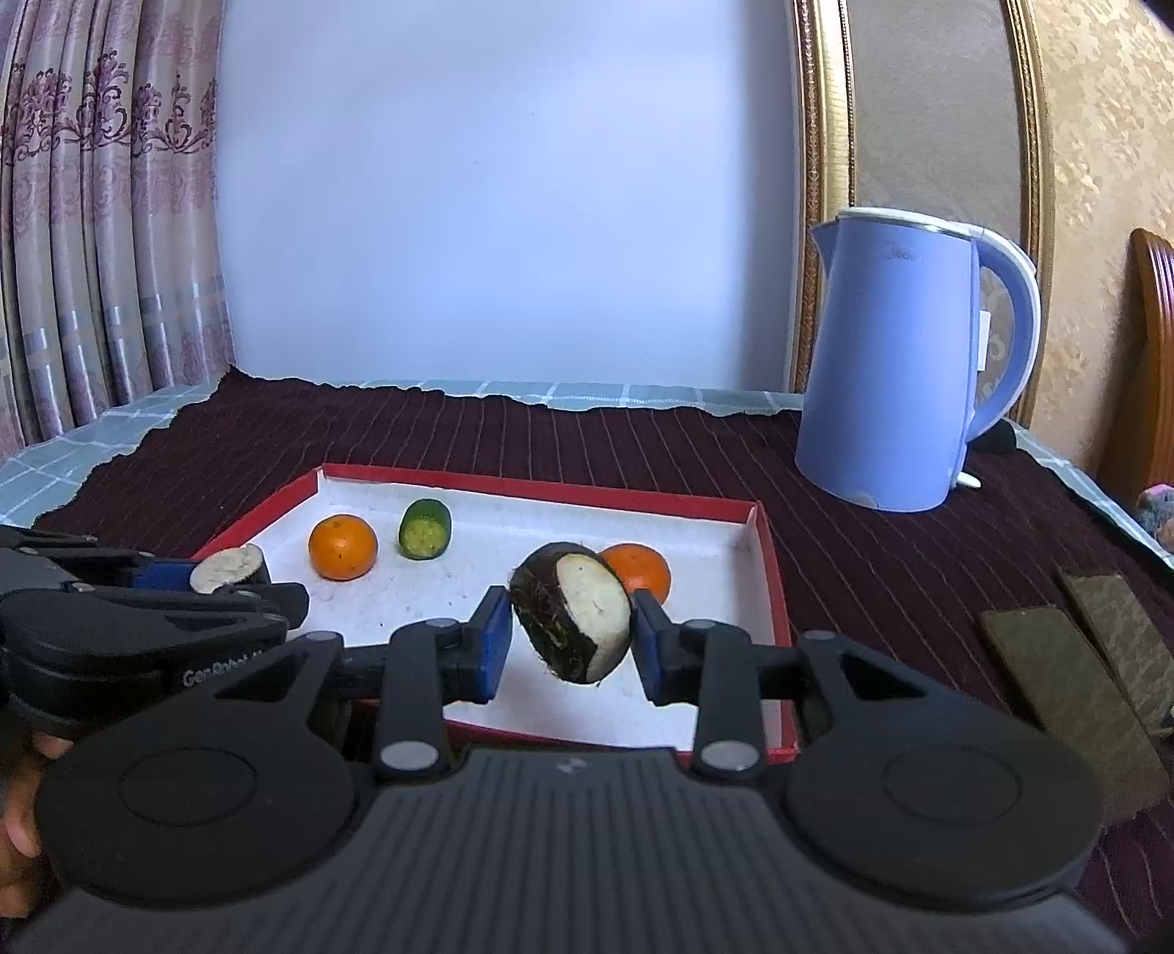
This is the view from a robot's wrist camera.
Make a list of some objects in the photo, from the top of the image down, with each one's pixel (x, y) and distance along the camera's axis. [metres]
- blue electric kettle: [890, 414]; 0.358 m
- green cucumber piece: [425, 530]; 0.316 m
- orange fruit: [343, 547]; 0.293 m
- white box with red rim: [720, 555]; 0.324 m
- orange fruit: [637, 566]; 0.266 m

